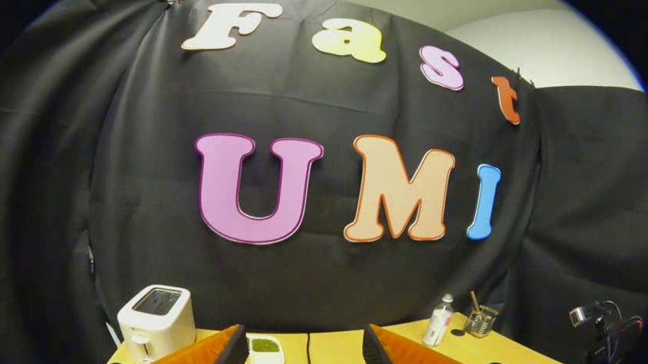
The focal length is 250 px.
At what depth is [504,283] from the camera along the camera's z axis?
2.376 ft

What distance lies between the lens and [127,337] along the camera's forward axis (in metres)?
0.249

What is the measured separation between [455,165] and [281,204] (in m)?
0.533

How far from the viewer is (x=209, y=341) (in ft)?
0.317

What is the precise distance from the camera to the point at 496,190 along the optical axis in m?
0.740

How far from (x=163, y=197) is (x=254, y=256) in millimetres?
282

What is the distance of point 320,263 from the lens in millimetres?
594

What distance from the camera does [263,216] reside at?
567 millimetres

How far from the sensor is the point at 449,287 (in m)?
0.696

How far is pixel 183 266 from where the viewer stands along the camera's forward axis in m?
0.514

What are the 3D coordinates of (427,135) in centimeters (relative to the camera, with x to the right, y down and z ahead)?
(29.9, -16.2, 66.8)

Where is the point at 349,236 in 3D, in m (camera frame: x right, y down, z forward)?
(0.065, 0.154, 0.605)

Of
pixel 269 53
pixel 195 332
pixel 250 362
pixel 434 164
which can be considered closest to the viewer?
pixel 250 362

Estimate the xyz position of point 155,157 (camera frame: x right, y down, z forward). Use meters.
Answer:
(-0.409, -0.084, 0.506)

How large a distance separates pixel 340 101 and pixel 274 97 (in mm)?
168

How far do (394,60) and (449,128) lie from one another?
290 millimetres

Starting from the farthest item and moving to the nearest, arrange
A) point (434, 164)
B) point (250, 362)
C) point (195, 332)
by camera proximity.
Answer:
point (434, 164), point (195, 332), point (250, 362)

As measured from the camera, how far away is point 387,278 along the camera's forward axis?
2.108ft

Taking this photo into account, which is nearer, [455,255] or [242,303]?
[242,303]

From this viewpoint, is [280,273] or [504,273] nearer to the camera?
[280,273]

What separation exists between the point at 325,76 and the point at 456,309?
37.82 inches

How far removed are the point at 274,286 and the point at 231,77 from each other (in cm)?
62.2
